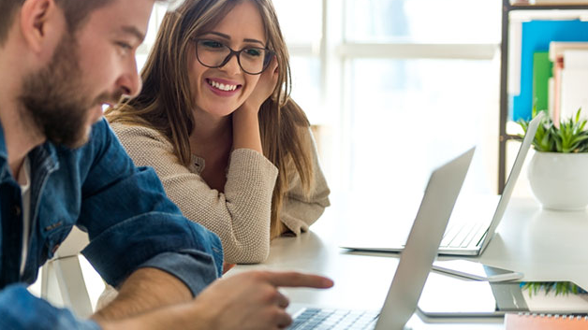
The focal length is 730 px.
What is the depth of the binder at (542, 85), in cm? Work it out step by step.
Edge pixels: (542, 51), (542, 110)
Actual span ≈ 23.4 cm
Span in pixels = 110 - 51 = 59 px
Depth = focal length · actual span / span in pixels = 730 · 23.4 / 59 = 289.5 cm
